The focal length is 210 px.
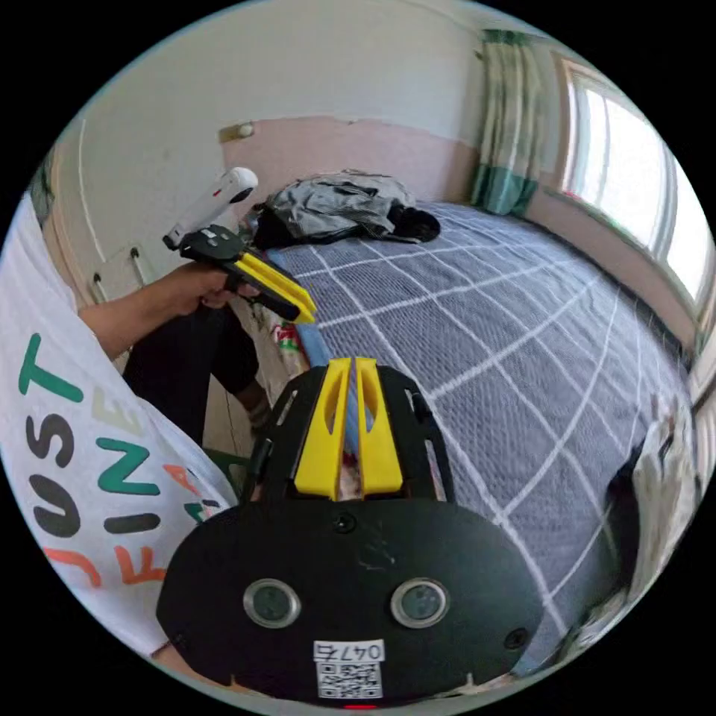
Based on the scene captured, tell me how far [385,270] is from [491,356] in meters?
0.267

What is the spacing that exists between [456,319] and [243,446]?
720 millimetres

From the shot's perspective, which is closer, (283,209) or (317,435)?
(317,435)

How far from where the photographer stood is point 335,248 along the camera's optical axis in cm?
47.6

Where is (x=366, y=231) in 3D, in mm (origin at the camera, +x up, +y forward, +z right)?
(372, 528, 18)

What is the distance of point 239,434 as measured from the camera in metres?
0.637

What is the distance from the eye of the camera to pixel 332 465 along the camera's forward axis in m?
0.065

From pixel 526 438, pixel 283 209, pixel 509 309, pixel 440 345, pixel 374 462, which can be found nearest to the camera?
pixel 374 462

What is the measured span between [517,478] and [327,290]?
0.397 m

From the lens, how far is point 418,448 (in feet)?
0.226

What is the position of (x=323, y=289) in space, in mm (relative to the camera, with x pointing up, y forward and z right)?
(131, 359, -66)

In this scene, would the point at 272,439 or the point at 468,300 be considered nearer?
the point at 272,439

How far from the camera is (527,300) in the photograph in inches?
15.36

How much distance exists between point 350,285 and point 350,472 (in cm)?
30.9

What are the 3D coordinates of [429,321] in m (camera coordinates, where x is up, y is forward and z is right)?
(0.067, 0.322, 0.111)

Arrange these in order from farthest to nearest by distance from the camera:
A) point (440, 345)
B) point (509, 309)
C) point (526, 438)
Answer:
point (509, 309)
point (440, 345)
point (526, 438)

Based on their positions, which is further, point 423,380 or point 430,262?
point 430,262

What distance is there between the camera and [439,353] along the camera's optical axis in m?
0.279

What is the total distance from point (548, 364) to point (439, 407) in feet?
0.816

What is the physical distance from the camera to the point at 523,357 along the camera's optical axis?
0.285 metres

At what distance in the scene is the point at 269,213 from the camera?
46.2 centimetres

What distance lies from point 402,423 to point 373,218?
1.960ft

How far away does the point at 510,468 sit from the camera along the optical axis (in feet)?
0.599
